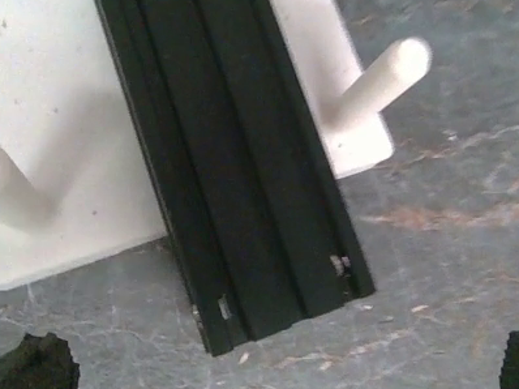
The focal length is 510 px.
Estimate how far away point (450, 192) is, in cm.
23.1
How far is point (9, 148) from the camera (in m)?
0.170
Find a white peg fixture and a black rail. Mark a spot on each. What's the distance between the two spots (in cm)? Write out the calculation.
White peg fixture: pixel (50, 136), depth ≈ 17.4 cm
Black rail: pixel (219, 136), depth ≈ 17.3 cm
Difference in the image plane ≈ 5.9 cm
Depth difference = 17.4 - 17.3 = 0.1 cm
Straight-line distance = √(difference in the image plane² + depth difference²) = √(5.9² + 0.1²) = 5.9 cm
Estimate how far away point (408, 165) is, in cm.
22.8
